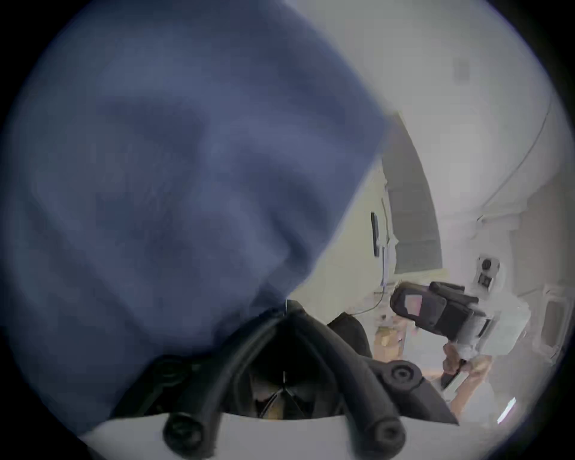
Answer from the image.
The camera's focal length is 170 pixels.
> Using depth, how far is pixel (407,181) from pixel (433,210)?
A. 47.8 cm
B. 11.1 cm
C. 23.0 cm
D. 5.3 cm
C.
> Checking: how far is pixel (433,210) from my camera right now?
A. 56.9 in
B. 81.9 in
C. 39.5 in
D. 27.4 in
D.
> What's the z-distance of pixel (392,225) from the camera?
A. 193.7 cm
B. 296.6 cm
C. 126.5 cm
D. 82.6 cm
D.
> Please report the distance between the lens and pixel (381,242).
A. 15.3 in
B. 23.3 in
B.
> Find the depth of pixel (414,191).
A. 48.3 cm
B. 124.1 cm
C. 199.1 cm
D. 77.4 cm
D.
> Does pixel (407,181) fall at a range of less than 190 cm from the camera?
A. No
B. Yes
B.
